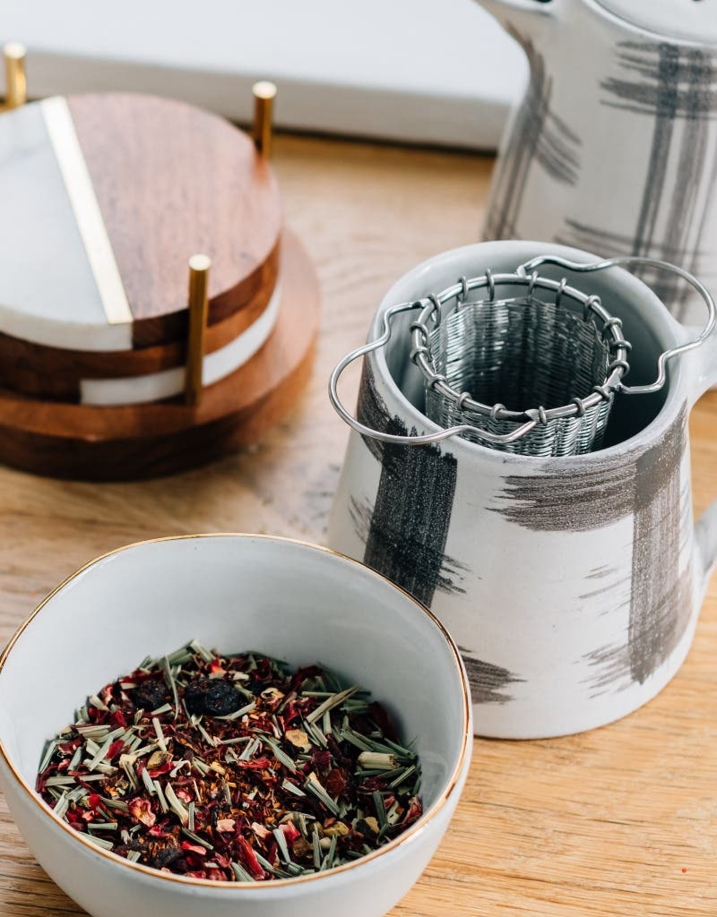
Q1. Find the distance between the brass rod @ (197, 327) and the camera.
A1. approx. 55.2cm

